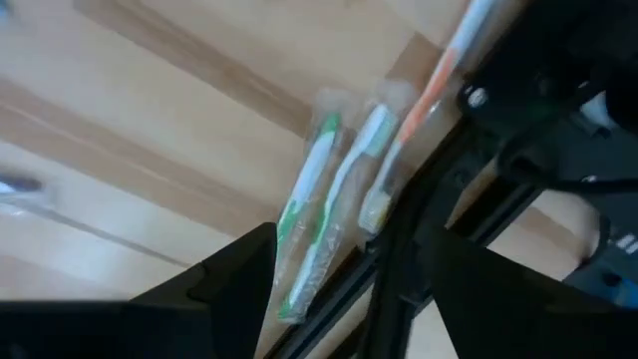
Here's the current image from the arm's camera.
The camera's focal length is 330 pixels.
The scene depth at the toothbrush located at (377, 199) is 214 mm.
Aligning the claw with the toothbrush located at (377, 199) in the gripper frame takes 27 mm to the right and 32 mm down.
